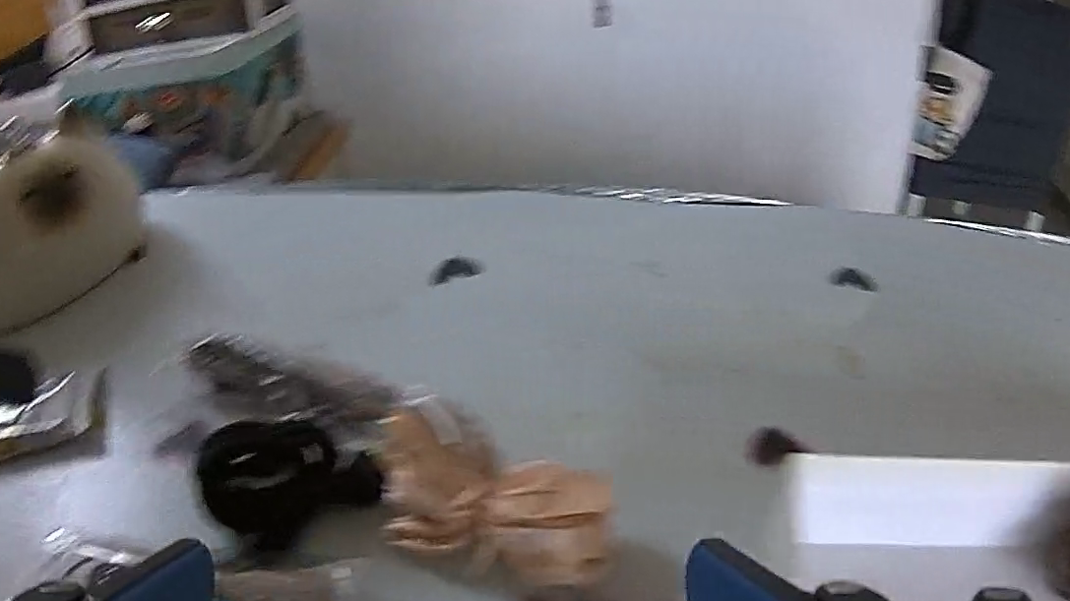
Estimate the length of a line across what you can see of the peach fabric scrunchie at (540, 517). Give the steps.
Real size ≈ 9.2 cm
Edges: (386, 469), (609, 532)
Apparent size = √((609 - 386)² + (532 - 469)²) = 232 px
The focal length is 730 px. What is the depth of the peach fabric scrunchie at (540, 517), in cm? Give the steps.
Depth = focal length · real size / apparent size = 730 · 9.2 / 232 = 28.9 cm
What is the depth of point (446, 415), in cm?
30.3
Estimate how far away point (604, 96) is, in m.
1.24
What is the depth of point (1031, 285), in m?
0.41
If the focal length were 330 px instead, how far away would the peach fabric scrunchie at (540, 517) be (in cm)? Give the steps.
Depth = focal length · real size / apparent size = 330 · 9.2 / 232 = 13.1 cm
